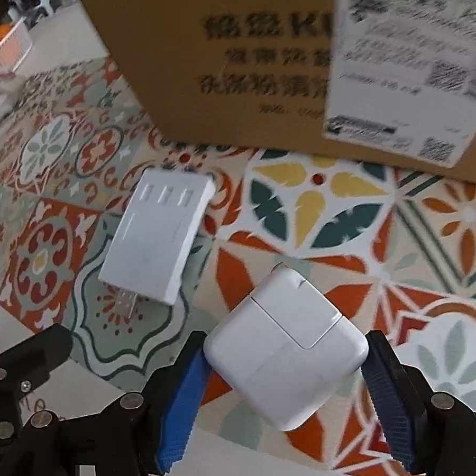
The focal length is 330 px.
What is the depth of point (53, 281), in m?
0.191
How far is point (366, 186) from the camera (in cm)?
18.4
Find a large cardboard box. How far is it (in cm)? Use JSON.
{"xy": [333, 28], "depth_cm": 10.5}
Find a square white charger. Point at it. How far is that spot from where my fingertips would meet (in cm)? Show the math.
Where the fingertips would meet: at (288, 344), depth ≈ 12.9 cm
Square white charger: at (286, 345), depth ≈ 10.2 cm
Ahead = object depth - fingertip depth = 10.2 - 12.9 = -2.7 cm
Right of the fingertips ≈ -0.1 cm
Down from the fingertips ≈ -0.7 cm
Distance = sqrt(ahead^2 + right^2 + down^2) = sqrt((-2.7)^2 + (-0.1)^2 + (-0.7)^2) = 2.8 cm
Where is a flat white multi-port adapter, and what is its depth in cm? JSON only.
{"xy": [159, 238], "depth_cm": 17.1}
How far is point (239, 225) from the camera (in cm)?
18.6
